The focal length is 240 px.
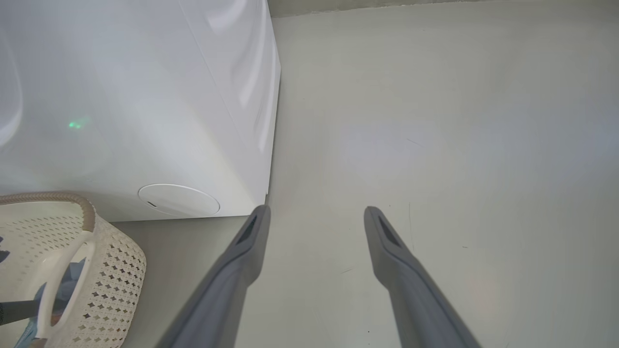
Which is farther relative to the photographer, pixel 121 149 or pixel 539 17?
pixel 539 17

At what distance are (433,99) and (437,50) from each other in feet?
0.623

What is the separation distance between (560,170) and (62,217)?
797mm

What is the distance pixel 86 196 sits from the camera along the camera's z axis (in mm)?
321

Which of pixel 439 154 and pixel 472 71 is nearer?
pixel 439 154

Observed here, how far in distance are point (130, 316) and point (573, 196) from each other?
0.691 metres

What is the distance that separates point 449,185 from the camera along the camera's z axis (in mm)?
393

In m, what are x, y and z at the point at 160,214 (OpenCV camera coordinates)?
(-0.245, 0.069, 0.377)

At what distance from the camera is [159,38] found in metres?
0.151

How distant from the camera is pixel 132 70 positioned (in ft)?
0.535

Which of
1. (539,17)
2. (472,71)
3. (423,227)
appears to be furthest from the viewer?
(539,17)

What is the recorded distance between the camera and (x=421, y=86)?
1.735 ft

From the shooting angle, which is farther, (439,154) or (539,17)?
(539,17)

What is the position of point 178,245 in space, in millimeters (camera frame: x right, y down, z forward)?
(-225, 123, 393)

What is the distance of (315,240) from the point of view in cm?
36.9

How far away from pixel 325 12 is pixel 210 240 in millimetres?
766

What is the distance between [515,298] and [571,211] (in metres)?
0.174

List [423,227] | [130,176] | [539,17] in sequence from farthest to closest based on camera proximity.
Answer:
[539,17]
[423,227]
[130,176]

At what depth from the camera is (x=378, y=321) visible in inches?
11.85

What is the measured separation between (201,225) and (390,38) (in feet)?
2.175

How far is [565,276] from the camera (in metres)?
0.297

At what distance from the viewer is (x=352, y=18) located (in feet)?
2.384

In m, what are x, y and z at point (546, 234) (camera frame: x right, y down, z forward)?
(0.342, 0.090, 0.330)
